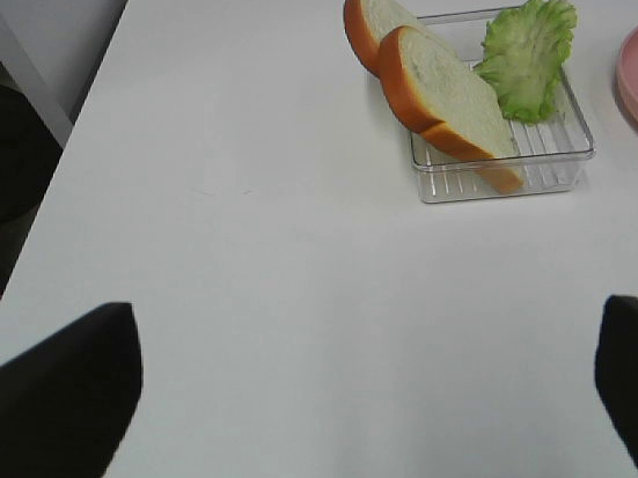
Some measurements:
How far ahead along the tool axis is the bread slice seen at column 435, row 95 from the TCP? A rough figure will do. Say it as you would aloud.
Two hundred ninety-four millimetres
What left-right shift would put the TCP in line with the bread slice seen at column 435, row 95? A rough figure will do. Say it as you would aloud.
Right fifty-two millimetres
